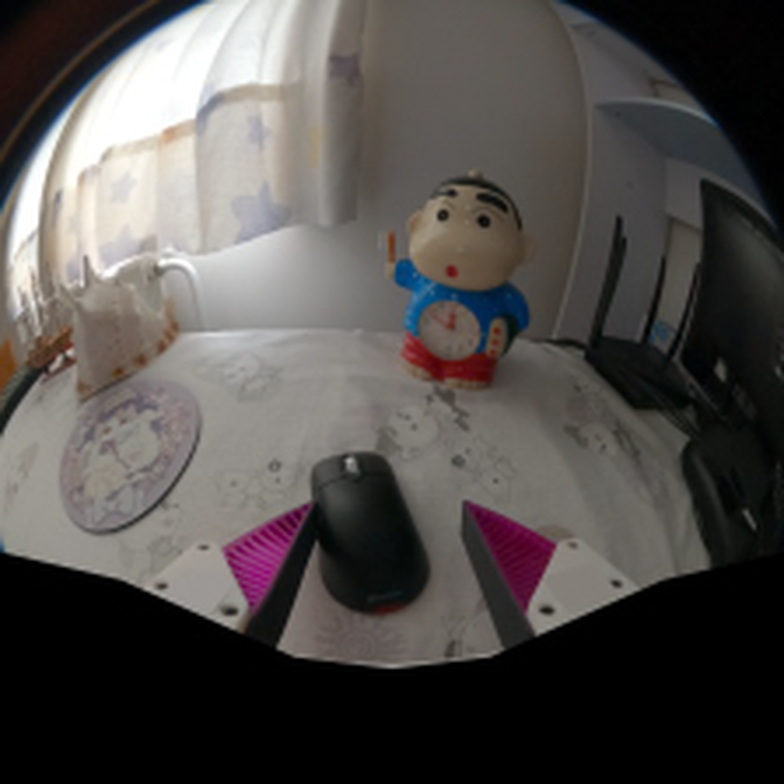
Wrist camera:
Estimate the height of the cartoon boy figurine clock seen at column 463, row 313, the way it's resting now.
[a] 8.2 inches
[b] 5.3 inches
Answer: a
